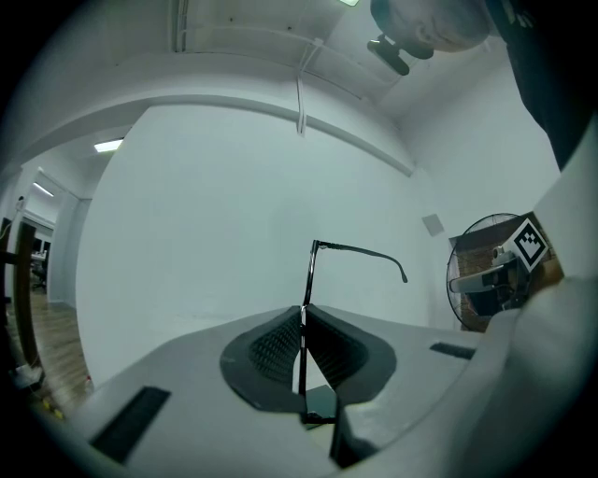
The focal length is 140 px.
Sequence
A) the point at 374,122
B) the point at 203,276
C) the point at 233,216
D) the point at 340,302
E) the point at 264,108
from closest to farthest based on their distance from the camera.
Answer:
1. the point at 203,276
2. the point at 233,216
3. the point at 340,302
4. the point at 264,108
5. the point at 374,122

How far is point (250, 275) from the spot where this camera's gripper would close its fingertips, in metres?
0.425

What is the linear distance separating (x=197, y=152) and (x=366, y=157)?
44.30 inches

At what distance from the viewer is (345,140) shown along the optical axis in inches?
36.23

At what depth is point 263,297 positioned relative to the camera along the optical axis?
47.9 centimetres

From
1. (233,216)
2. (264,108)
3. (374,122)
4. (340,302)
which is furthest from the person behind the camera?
(374,122)

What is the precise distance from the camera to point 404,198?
1035 millimetres

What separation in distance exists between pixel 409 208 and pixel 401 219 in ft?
0.817

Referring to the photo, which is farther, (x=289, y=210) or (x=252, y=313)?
(x=289, y=210)

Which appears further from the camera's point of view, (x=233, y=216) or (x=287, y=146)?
(x=287, y=146)

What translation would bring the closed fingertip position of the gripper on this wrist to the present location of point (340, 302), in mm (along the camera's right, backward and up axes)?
(172, -472, -237)

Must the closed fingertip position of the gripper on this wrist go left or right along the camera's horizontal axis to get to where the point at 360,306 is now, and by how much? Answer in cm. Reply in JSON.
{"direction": "right", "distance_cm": 28.3}

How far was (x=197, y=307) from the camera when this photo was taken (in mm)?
388

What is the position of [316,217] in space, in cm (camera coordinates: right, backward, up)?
(7.4, -64.3, 9.2)

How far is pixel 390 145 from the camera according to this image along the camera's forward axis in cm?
112.7

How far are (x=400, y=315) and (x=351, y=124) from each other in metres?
1.449

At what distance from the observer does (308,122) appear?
0.807m

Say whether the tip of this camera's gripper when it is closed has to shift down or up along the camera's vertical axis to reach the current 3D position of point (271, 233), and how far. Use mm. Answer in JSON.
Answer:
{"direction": "up", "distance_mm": 66}

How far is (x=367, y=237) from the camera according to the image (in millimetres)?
736

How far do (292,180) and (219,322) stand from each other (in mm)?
664

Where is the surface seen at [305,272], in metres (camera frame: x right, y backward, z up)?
(0.020, -0.560, -0.143)

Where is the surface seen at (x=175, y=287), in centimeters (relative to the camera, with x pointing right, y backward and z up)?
(-42.9, -37.5, -17.3)

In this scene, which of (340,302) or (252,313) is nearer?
(252,313)

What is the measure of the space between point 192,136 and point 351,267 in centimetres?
102.7

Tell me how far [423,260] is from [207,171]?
1.561 metres

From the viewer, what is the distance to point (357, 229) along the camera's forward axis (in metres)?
0.721

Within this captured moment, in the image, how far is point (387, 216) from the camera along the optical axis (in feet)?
2.822
